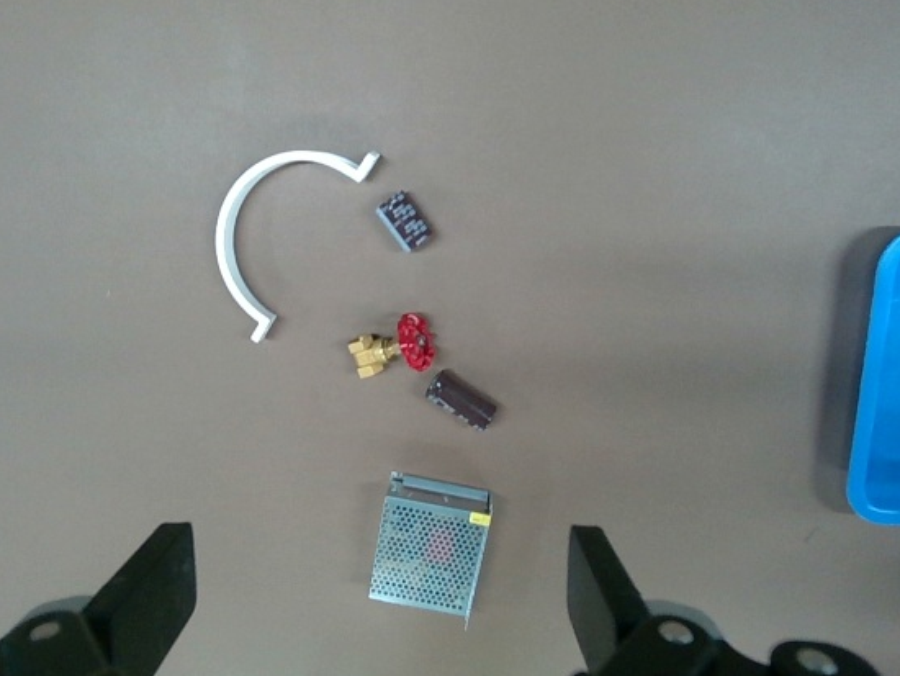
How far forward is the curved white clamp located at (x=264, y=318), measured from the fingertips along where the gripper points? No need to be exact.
41 cm.
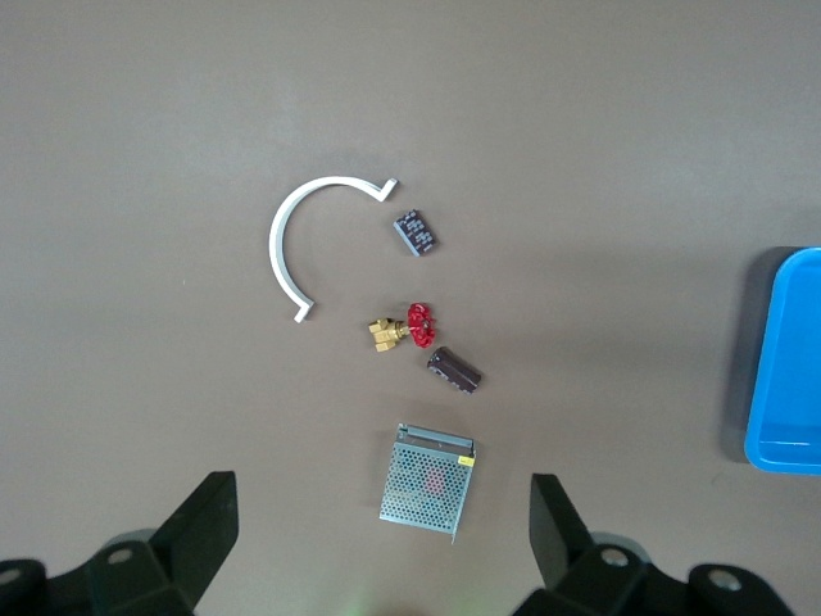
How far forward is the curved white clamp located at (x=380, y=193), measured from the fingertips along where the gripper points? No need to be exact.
40 cm.
